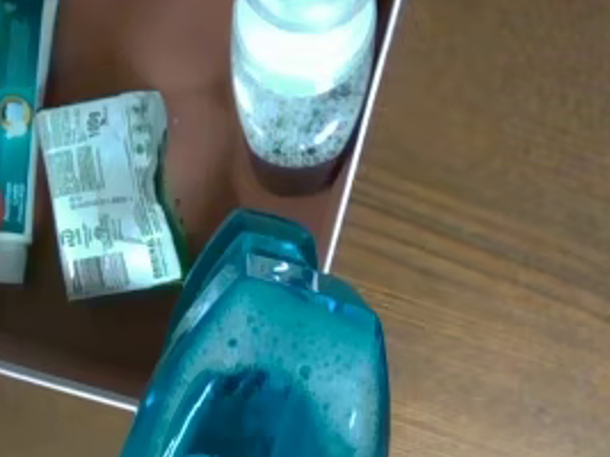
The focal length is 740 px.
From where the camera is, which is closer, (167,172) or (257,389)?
(257,389)

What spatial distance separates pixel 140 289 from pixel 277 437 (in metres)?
0.218

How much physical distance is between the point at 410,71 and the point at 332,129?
116mm

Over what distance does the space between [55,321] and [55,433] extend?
2.16 inches

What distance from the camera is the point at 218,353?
109 millimetres

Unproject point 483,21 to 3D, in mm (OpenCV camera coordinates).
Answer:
(78, -92, 359)

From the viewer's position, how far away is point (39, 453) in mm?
339

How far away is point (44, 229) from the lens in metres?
0.342

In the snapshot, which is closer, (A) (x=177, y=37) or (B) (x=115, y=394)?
(B) (x=115, y=394)

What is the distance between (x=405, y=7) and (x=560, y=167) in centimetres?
10.1

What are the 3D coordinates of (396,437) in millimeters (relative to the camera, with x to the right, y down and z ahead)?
(42, 97, 345)

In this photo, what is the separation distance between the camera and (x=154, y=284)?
0.312 m

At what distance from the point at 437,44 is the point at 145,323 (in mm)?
185

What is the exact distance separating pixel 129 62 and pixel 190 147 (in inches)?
1.97

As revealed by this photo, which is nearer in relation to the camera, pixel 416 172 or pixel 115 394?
pixel 115 394

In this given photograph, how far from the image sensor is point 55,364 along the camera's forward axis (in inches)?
11.31

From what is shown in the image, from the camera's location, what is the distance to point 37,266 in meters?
0.341

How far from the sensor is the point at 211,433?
0.339 ft

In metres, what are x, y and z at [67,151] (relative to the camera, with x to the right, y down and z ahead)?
(-0.103, -0.033, 0.315)

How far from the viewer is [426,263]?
35.1 cm

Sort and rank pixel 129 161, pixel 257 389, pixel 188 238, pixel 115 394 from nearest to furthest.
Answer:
pixel 257 389, pixel 115 394, pixel 129 161, pixel 188 238

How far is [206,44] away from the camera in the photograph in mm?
352

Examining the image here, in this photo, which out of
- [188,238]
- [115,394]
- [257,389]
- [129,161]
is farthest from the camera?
[188,238]
